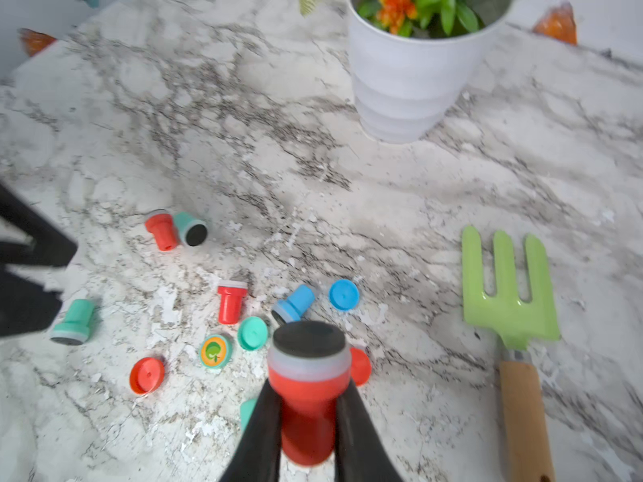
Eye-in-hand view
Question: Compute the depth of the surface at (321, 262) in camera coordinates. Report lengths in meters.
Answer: About 0.259m.

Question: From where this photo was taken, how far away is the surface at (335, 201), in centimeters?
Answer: About 28.3cm.

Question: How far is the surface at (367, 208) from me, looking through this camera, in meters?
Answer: About 0.280m.

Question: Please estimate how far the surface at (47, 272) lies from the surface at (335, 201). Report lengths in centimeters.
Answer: About 30.9cm.

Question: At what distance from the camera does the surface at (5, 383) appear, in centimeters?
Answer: About 22.2cm.

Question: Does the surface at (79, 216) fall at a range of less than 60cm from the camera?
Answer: Yes.

